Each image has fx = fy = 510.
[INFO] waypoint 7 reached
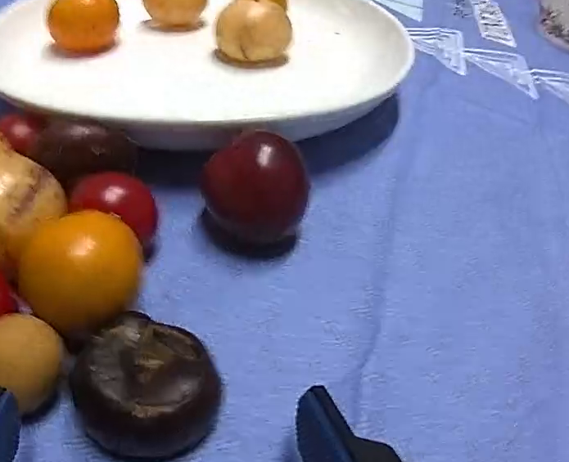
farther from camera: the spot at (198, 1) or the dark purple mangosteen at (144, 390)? The spot at (198, 1)
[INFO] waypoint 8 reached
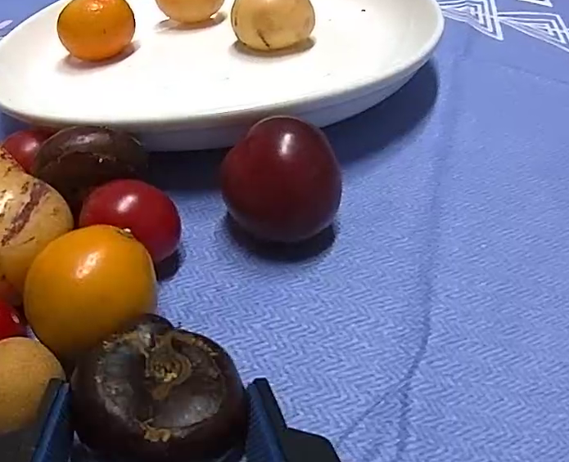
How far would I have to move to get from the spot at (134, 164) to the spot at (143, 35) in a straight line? 18.4 centimetres
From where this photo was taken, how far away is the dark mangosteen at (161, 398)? 10.3 centimetres
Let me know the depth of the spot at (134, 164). 16.5 centimetres
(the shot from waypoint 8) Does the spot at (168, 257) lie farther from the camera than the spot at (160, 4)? No
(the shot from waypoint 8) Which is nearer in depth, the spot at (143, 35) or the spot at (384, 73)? The spot at (384, 73)
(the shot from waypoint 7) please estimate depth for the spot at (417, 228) 21.3 centimetres
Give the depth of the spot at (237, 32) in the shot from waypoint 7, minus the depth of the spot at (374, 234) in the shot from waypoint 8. 9.6 centimetres
